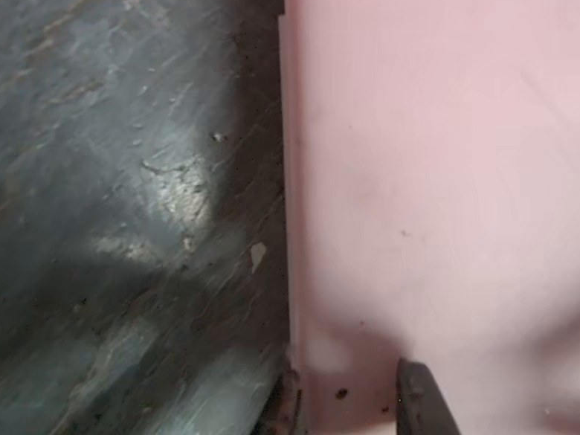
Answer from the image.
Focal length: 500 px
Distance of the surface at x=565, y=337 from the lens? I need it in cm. Approx. 9.4 cm.
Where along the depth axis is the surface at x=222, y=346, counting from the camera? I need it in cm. Approx. 11.6 cm.
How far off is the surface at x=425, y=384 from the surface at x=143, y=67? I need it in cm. Approx. 7.4 cm.
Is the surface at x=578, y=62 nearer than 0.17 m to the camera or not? Yes.
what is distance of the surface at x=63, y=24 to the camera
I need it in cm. Approx. 8.3 cm.
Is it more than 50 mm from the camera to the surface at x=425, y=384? Yes.
